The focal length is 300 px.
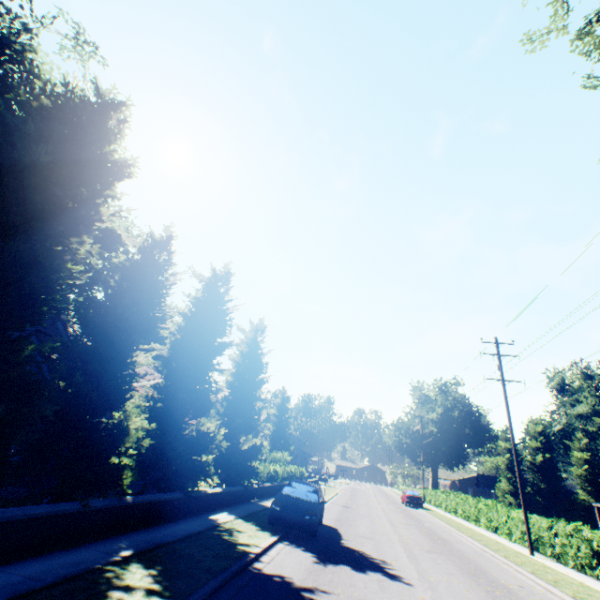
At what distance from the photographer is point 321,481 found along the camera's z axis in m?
55.7

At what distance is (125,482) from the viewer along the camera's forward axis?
27.7ft

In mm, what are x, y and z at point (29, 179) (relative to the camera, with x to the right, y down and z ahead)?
(-5747, -2560, 6375)

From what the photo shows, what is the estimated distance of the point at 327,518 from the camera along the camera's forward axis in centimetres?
1616

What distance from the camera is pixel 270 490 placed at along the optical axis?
20.8m

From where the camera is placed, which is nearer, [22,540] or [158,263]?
[22,540]

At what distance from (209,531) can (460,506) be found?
2919cm

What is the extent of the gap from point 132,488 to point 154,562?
925 centimetres

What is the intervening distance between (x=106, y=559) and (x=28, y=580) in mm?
1555

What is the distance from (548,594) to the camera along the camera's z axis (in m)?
9.34

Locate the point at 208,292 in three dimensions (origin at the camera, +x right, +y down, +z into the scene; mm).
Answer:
(-4168, -363, 13680)

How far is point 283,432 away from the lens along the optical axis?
5891 centimetres

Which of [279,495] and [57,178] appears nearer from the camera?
[57,178]

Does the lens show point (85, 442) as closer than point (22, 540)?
No

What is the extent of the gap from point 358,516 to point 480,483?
52.7 metres

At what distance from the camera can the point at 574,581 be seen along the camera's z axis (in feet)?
36.3

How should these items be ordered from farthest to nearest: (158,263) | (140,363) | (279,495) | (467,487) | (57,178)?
(467,487) → (279,495) → (158,263) → (140,363) → (57,178)

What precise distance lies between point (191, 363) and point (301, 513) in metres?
7.28

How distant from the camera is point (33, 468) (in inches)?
275

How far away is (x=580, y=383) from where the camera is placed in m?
57.2

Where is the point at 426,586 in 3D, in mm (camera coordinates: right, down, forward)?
(3392, 7705, 8070)

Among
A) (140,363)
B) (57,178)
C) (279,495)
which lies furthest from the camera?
(279,495)

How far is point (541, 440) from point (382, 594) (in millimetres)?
53044
